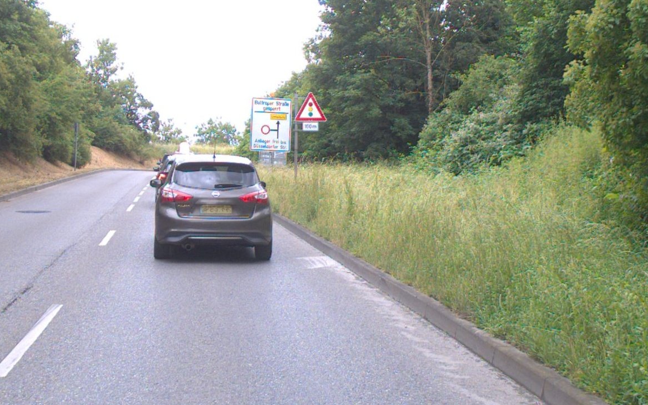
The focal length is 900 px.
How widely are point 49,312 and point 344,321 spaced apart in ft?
9.34

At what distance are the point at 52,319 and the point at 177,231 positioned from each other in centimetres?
437

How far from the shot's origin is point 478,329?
7.62m

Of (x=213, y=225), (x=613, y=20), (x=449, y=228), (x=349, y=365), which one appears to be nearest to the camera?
(x=349, y=365)

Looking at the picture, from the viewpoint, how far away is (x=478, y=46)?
42428 mm

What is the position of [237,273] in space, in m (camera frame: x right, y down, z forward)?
(-1.16, 0.90, 12.11)

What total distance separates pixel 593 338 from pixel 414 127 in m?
37.9

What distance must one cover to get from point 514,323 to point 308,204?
11397 millimetres

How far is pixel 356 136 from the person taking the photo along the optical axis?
146ft

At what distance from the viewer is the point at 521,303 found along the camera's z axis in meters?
7.30

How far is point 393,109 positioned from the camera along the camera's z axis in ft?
152

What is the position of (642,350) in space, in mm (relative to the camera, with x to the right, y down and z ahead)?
(1873, 828, 5419)

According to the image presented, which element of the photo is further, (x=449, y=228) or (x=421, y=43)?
(x=421, y=43)

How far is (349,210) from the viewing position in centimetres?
1460

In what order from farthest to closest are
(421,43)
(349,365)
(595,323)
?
(421,43) > (349,365) > (595,323)

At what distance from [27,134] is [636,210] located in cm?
3605

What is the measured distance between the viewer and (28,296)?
32.1 ft

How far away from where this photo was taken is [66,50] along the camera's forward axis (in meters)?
49.4

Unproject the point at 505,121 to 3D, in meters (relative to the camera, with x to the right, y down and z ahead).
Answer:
(5.68, -2.43, 28.31)

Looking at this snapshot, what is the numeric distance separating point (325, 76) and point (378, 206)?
3094 centimetres

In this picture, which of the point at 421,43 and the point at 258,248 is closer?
the point at 258,248

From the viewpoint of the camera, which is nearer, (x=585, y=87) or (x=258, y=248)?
(x=585, y=87)

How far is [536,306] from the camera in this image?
7325 millimetres
